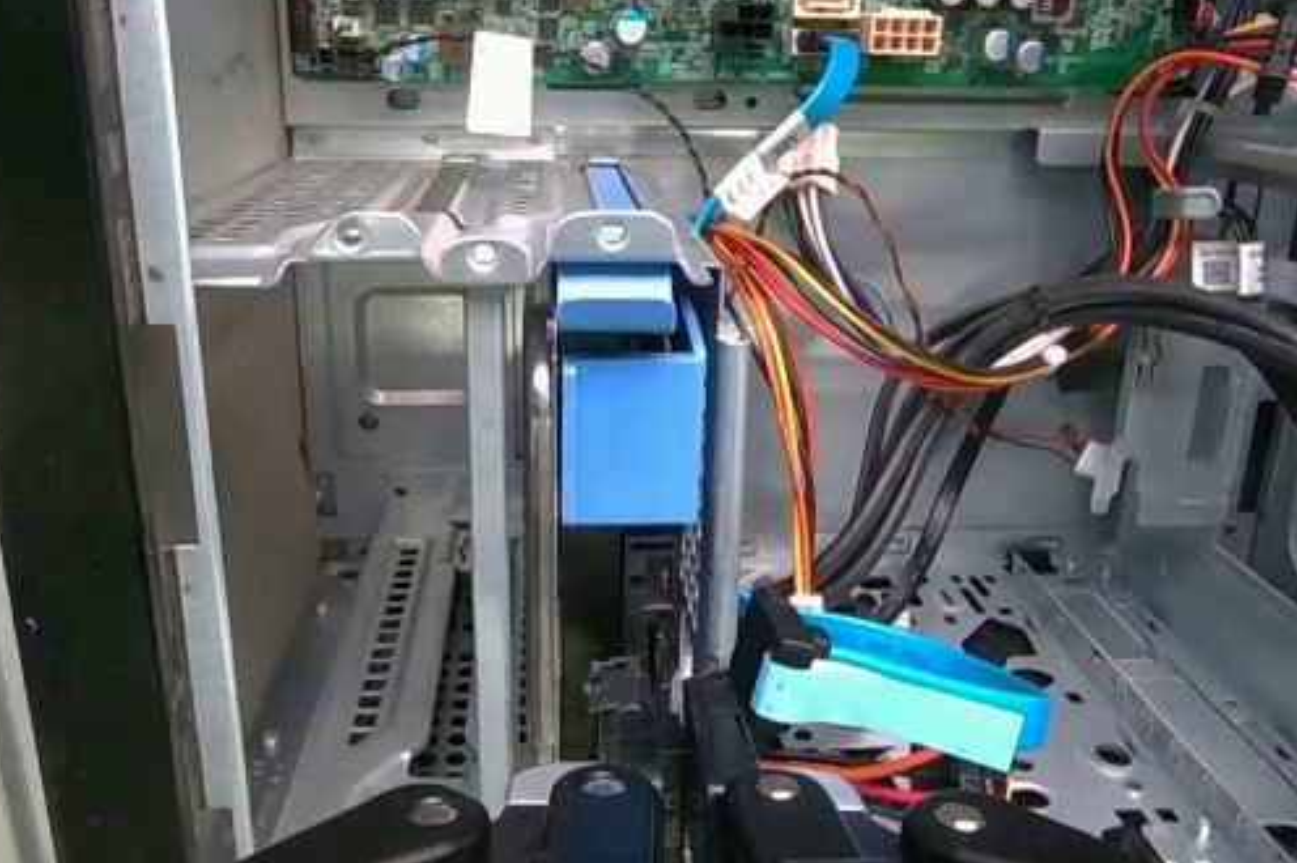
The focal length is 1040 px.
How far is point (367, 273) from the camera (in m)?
0.31
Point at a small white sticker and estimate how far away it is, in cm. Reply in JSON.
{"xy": [503, 61], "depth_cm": 22.8}
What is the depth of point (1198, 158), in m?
0.27
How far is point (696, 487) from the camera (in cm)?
15.8
